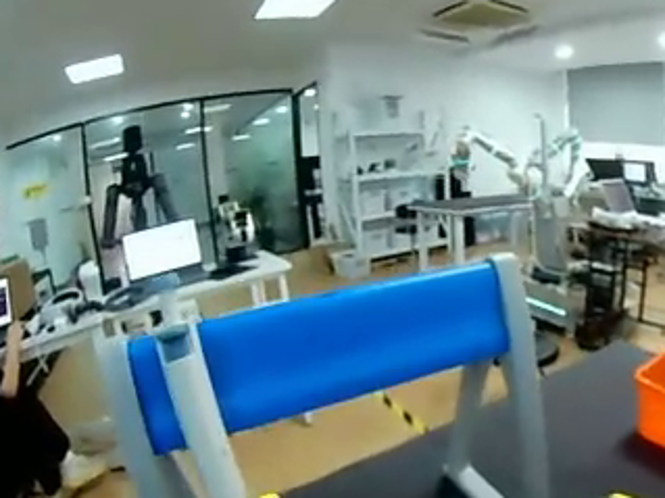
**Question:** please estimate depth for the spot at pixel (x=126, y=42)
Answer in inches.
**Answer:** Approx. 140.7 in.

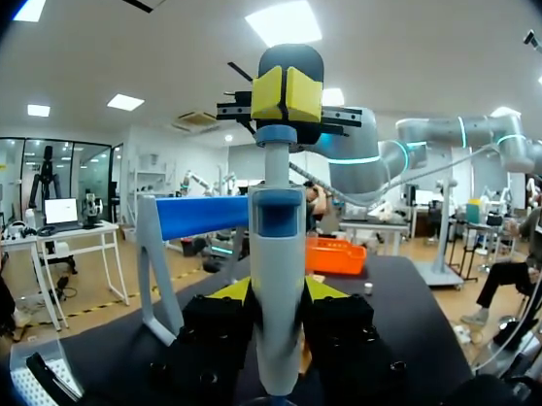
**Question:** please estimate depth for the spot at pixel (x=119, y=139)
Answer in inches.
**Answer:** Approx. 160.9 in.

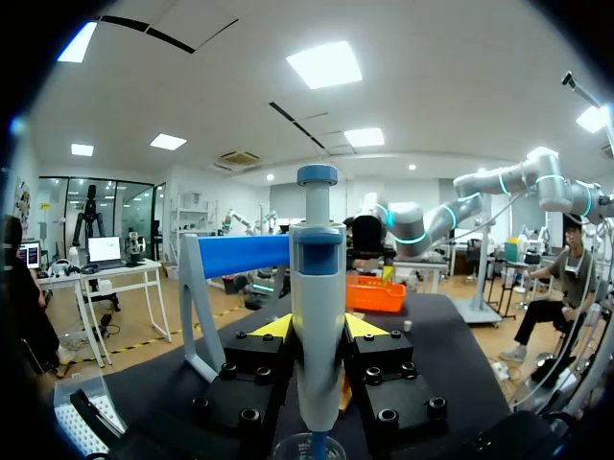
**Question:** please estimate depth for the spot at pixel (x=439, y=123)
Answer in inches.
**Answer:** Approx. 87.5 in.

